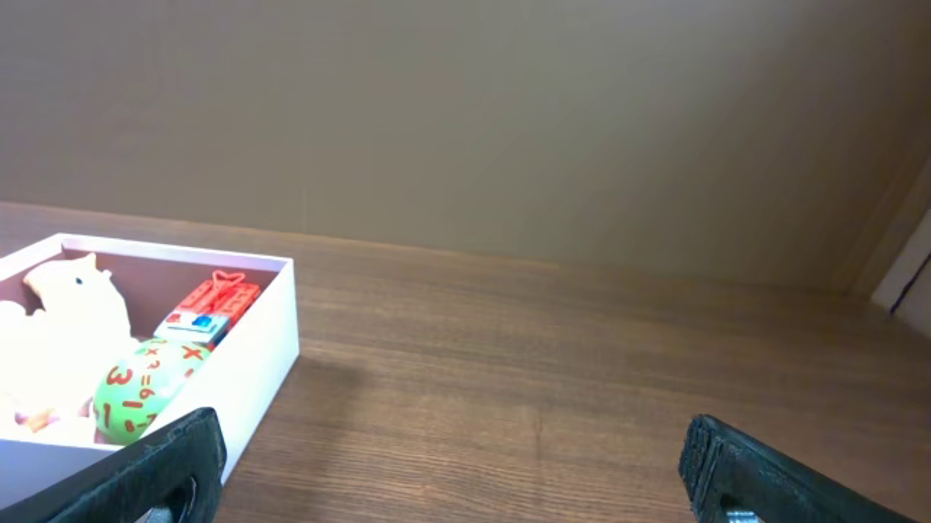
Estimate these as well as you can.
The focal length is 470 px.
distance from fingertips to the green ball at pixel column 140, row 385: 0.225 metres
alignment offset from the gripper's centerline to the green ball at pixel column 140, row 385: 0.167 metres to the left / 0.089 metres down
